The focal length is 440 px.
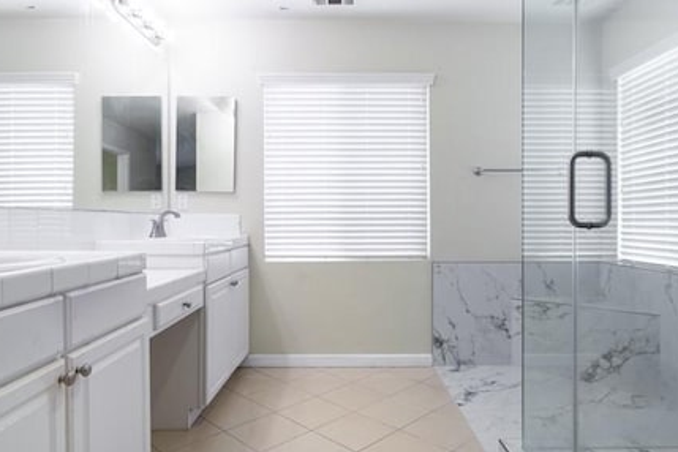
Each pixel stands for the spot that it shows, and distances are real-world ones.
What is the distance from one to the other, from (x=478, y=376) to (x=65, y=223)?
2448mm

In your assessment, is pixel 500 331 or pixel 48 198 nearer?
pixel 48 198

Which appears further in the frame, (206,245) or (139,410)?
(206,245)

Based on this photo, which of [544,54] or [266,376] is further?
[266,376]

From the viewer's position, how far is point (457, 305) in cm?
302

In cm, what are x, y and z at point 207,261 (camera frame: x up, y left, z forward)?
(-18, 64, 221)

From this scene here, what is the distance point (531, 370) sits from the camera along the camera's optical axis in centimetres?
175

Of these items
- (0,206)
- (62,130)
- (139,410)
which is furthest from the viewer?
(62,130)

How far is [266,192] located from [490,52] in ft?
5.92

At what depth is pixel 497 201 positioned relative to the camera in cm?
303

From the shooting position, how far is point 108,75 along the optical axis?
2.35 meters

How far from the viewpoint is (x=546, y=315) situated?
1.75 metres

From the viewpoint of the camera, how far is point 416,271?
3037mm

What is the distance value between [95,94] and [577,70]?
7.22 ft

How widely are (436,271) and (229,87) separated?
73.6 inches

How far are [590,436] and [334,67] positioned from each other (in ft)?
8.31

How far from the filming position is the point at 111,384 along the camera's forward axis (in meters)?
1.22

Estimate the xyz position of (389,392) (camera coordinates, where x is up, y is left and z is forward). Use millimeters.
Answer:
(-976, -301, 2562)

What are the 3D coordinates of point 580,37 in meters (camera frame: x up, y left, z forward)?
(0.78, -1.01, 1.82)

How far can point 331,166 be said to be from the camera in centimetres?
305

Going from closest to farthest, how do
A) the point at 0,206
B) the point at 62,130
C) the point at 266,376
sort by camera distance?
the point at 0,206, the point at 62,130, the point at 266,376

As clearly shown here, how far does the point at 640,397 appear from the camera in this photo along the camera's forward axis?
1679 mm

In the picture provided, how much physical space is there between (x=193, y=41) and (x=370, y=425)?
263 cm
